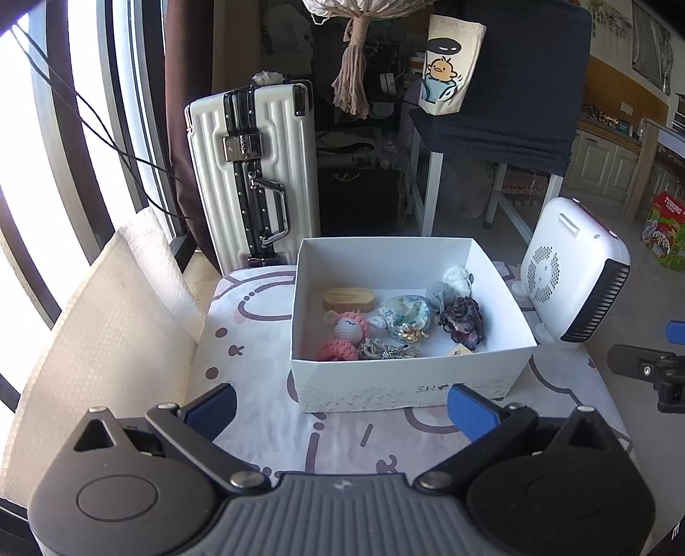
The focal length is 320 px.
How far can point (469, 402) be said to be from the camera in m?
0.115

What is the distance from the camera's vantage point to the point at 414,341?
1.565ft

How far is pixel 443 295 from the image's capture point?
1.713 ft

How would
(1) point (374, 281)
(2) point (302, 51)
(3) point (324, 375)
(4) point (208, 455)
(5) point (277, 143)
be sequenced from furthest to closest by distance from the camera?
(2) point (302, 51) → (1) point (374, 281) → (5) point (277, 143) → (3) point (324, 375) → (4) point (208, 455)

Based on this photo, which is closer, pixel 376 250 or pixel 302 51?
pixel 376 250

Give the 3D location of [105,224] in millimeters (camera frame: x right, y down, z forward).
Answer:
(-354, -130, 369)

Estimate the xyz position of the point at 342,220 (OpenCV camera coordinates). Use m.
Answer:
(0.004, -0.287, 0.984)

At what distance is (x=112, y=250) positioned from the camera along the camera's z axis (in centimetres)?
35.4

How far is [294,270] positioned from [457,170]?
852mm

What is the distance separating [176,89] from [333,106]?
866 millimetres

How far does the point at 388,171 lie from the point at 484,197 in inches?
18.08

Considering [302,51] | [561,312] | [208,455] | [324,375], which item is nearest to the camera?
[208,455]

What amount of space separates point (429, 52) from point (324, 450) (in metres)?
0.728

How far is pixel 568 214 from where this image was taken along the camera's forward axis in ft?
1.433

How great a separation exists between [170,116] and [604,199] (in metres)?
2.303

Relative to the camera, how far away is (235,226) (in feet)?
2.020

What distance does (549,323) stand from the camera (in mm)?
490

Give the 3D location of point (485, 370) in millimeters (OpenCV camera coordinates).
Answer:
(179, 74, 362)

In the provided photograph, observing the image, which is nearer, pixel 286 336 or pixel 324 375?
pixel 324 375

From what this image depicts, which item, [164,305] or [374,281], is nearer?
[164,305]

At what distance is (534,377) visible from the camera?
17.61 inches

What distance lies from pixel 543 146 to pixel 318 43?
3.546ft

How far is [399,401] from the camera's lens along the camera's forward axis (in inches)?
15.76
